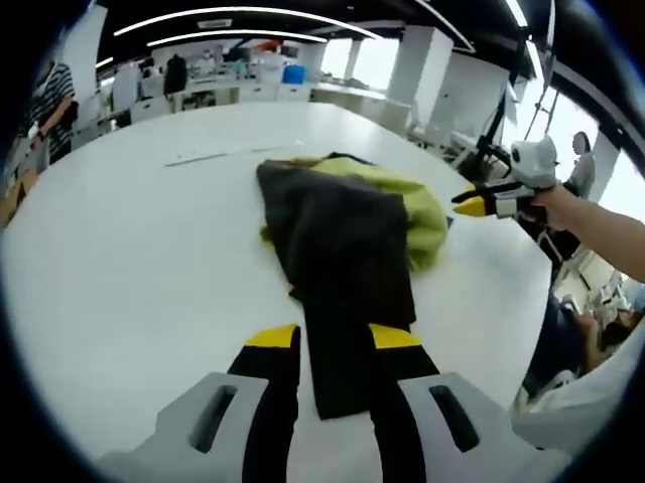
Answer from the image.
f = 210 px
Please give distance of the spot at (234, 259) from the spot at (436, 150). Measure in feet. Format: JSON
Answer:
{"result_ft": 10.2}
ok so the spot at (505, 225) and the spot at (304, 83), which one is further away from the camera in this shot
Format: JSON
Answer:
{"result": "spot at (304, 83)"}
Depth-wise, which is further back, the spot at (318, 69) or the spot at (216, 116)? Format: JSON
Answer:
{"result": "spot at (318, 69)"}
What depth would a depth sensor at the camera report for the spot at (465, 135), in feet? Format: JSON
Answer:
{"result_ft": 6.0}
